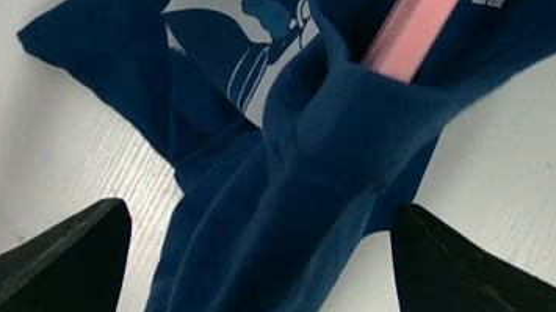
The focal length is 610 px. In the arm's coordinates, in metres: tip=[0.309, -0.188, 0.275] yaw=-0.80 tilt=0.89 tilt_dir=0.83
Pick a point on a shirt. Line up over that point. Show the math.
Shirt: at (254, 278)
Spot straight below the gripper: (256, 215)
Offset right in the picture ≈ 0.000 m
Offset up in the picture ≈ -0.016 m
Picture right, in the arm's axes = (cos(yaw), sin(yaw)) = (cos(-0.80), sin(-0.80)) = (0.697, -0.717)
Picture up, in the arm's axes = (-sin(yaw), cos(yaw)) = (0.717, 0.697)
Move = offset right × picture right + offset up × picture up = 0.000 × (0.697, -0.717) + (-0.016) × (0.717, 0.697) = (-0.011, -0.011) m
Goal = tip + move = (0.309, -0.188) + (-0.011, -0.011) = (0.298, -0.199) m
Distance to move = √((-0.011)² + (-0.011)²) = 0.016 m
Already lined up (within 0.02 m)? 0.016 < 0.02, so yes
